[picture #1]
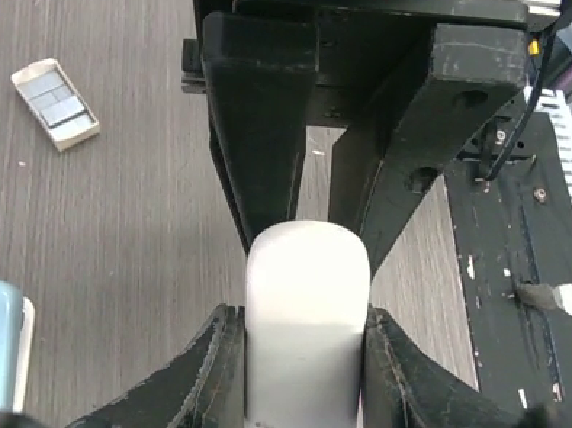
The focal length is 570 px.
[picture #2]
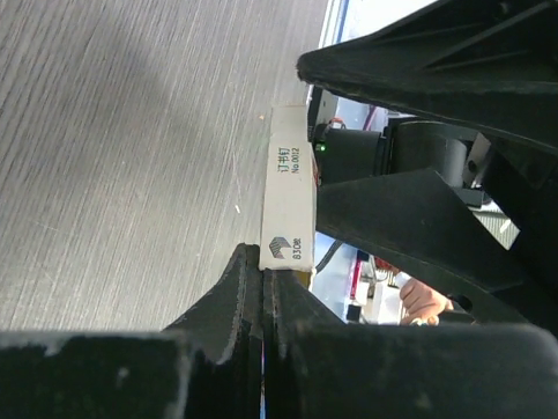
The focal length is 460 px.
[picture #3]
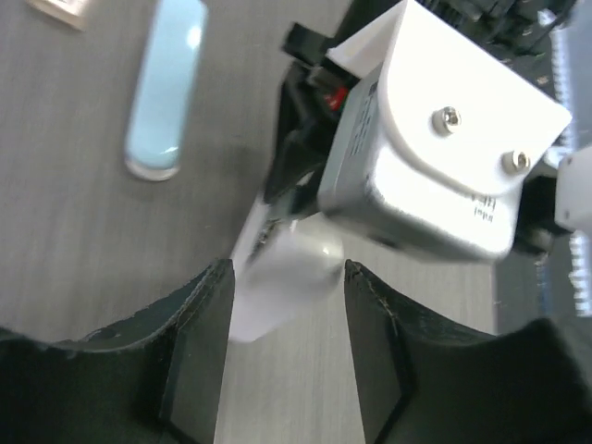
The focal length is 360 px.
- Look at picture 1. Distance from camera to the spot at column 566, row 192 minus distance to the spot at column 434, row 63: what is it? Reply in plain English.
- By about 32.4 centimetres.
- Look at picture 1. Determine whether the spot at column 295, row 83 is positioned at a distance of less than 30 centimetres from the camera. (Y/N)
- Y
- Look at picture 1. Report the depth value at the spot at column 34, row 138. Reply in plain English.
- I'd estimate 37.5 centimetres.
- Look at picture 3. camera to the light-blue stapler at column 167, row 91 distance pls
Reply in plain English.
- The depth is 20.1 centimetres.
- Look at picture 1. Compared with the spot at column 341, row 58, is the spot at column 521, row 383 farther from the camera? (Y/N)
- Y
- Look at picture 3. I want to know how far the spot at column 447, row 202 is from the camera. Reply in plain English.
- Roughly 7.5 centimetres.
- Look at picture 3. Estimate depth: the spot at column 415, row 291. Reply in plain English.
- Its depth is about 28.6 centimetres.
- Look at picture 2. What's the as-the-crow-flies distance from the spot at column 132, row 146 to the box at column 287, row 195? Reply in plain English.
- About 7.3 centimetres apart.
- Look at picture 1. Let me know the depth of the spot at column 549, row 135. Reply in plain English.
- It's about 45.8 centimetres away.
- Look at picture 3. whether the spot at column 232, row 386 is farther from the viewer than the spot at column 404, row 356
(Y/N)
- Y
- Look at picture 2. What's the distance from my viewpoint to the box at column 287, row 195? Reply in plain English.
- 14.1 centimetres, roughly.
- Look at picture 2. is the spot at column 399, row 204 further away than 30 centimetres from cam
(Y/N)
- N
